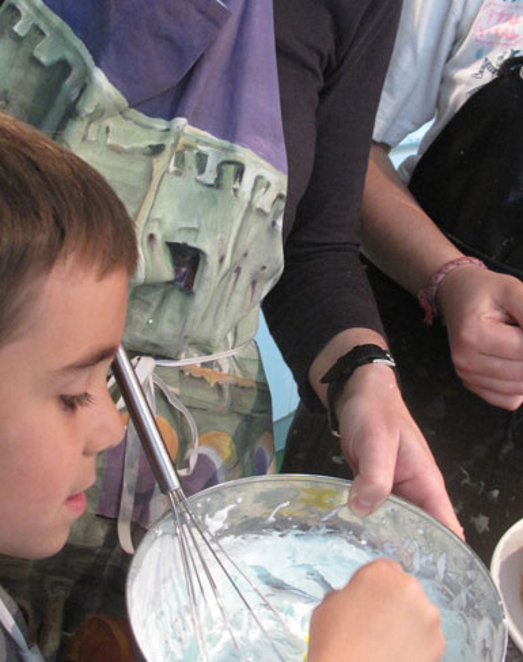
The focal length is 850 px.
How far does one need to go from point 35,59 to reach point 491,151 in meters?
0.56

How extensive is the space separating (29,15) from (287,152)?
0.27 meters

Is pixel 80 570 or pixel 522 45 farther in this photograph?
pixel 522 45

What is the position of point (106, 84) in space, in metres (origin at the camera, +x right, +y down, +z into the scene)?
(-0.14, -0.21, 0.75)

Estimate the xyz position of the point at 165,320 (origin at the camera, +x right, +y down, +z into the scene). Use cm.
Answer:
(-9, -1, 81)

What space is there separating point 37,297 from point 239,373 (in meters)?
0.39

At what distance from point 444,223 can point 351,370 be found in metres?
0.34

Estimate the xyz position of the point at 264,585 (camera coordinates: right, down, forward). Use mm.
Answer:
(2, 230, 756)

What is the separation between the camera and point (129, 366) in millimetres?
657

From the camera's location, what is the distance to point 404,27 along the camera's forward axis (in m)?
1.05

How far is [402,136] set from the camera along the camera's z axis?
112cm

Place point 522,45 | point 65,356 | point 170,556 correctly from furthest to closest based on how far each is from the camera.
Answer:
point 522,45
point 170,556
point 65,356

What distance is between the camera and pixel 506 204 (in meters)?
1.05

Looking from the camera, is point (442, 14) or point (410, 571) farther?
point (442, 14)

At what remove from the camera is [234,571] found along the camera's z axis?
75 cm

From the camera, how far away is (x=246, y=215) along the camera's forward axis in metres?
0.82

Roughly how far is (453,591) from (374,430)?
6.0 inches

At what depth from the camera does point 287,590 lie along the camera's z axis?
752mm

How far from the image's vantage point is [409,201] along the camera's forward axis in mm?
1076

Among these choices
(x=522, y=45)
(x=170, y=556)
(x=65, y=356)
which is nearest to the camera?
(x=65, y=356)

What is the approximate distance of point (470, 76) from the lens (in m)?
1.04

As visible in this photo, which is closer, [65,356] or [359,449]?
[65,356]

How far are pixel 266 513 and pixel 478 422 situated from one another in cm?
44
